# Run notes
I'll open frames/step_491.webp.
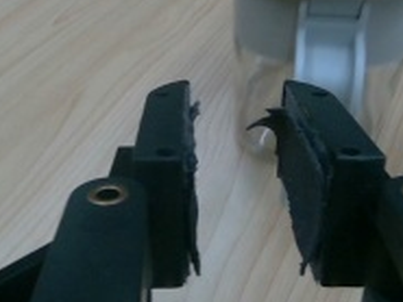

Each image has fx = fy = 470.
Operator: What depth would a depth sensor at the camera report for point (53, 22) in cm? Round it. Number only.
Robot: 33
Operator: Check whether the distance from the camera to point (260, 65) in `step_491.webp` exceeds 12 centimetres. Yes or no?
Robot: Yes
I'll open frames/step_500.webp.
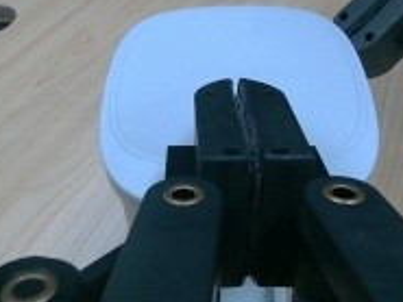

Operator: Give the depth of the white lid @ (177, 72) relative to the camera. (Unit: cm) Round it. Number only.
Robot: 13
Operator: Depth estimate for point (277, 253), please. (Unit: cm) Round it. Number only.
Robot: 9
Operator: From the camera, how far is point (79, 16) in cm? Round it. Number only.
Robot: 39
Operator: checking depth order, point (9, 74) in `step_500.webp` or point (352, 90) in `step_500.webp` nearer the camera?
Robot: point (352, 90) in `step_500.webp`
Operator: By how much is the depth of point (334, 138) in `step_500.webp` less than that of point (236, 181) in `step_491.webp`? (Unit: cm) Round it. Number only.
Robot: 13
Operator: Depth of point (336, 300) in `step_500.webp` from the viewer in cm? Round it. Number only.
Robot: 7
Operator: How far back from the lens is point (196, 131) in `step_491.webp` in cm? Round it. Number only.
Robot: 26
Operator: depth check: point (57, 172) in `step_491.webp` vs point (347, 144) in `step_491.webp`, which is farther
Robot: point (57, 172) in `step_491.webp`
